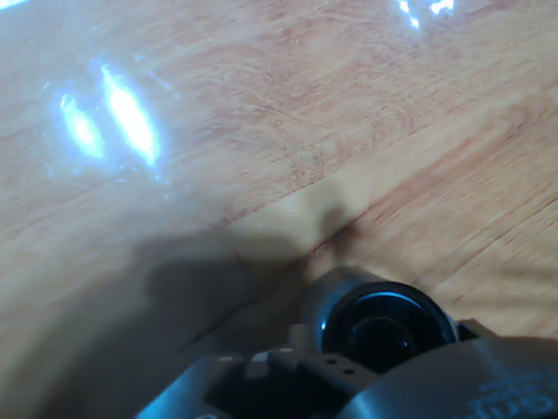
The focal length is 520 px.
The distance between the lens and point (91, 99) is 31.6cm.
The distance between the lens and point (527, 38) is 38.9cm.
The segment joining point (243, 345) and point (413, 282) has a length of 12.8cm.
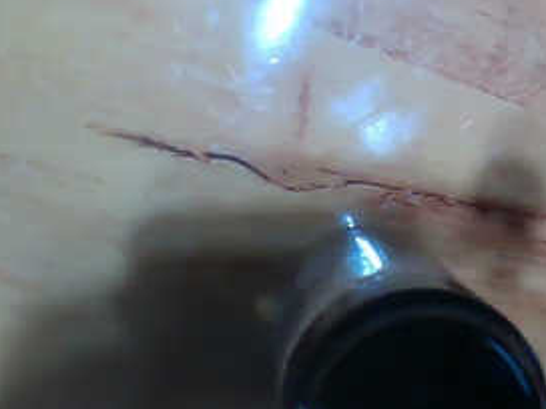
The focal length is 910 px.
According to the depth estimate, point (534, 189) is 32.0cm from the camera.
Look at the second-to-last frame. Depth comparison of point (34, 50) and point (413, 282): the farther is point (413, 282).
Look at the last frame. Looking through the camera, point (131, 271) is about 32.0cm away.
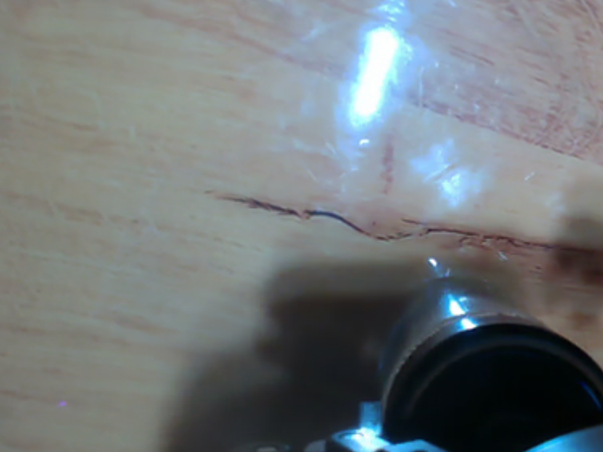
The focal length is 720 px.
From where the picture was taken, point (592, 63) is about 28.3cm away.
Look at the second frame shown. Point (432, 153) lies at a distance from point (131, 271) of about 11.4cm.
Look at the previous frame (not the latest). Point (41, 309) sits 32.1cm from the camera.
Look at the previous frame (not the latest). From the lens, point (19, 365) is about 32.3cm away.
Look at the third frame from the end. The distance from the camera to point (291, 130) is 34.7cm.
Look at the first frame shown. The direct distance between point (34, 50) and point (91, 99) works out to 4.0cm.
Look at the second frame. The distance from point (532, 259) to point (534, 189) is 2.5cm.
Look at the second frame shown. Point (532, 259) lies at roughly 32.3cm from the camera.
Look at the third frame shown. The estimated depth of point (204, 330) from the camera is 30.3cm.
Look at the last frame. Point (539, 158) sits 28.7cm from the camera.
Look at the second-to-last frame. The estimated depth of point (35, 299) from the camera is 32.0cm.
